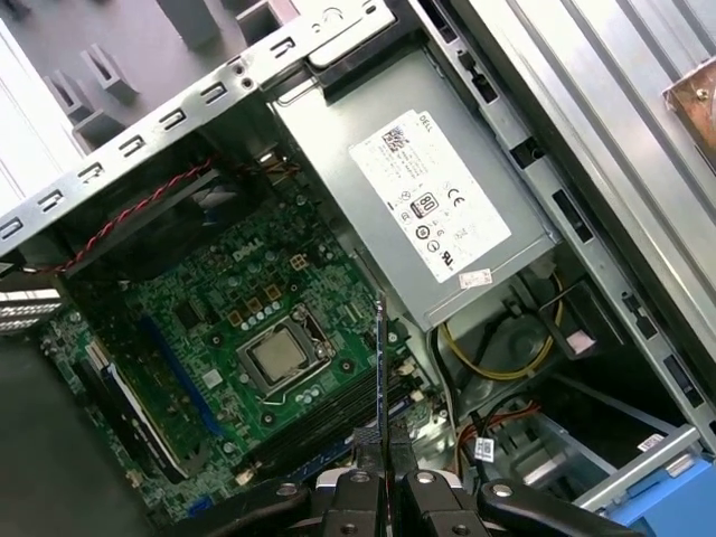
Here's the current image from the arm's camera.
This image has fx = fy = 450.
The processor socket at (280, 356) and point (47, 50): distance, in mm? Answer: 322 mm
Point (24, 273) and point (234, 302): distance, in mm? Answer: 141 mm
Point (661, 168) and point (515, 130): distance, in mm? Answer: 253 mm
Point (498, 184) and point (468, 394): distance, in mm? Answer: 205 mm
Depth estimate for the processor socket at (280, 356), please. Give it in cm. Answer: 34.6 cm
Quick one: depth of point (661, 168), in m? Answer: 0.374 m
